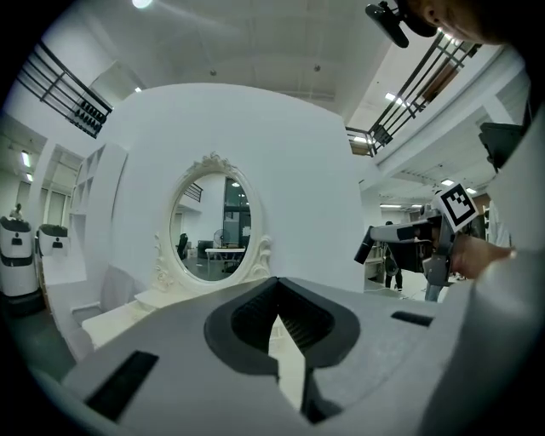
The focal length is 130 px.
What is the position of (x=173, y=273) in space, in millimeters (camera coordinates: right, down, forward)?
(-519, 295, 527)

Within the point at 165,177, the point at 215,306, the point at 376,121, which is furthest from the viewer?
the point at 376,121

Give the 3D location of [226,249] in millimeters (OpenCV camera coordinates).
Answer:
(-244, 168, 627)

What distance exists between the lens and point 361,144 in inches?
106.29

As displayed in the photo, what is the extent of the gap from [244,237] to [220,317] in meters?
0.579

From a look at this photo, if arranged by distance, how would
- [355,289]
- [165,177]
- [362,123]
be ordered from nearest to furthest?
[355,289]
[165,177]
[362,123]

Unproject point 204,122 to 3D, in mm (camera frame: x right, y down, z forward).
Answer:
(-512, -694, 751)

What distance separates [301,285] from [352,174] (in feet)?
2.631

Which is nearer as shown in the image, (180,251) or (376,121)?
(180,251)

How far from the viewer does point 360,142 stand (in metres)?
2.703

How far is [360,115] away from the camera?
11.251 ft

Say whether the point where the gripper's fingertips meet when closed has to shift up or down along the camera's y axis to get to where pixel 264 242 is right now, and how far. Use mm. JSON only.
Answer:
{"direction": "down", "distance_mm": 63}

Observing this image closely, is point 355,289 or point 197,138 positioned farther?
point 197,138

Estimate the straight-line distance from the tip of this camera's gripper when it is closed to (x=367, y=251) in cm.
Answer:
19.3

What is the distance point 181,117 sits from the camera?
0.773m

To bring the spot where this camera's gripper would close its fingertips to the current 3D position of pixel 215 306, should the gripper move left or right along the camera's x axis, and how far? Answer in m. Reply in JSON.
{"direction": "left", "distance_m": 0.041}

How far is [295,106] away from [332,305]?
1.131m

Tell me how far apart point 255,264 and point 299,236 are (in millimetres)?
250

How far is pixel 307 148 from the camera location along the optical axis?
0.704m

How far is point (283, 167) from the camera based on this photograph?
0.680 m

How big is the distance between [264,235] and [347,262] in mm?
460

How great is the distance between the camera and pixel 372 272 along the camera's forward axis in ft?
11.064

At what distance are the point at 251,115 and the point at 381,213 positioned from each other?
16.662ft

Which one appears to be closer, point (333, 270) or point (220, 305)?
point (220, 305)

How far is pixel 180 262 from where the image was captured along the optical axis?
1.897 feet

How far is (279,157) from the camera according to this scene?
0.690m

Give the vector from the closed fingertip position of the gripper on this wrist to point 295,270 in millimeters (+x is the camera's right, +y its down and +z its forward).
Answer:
(97, 210, 485)
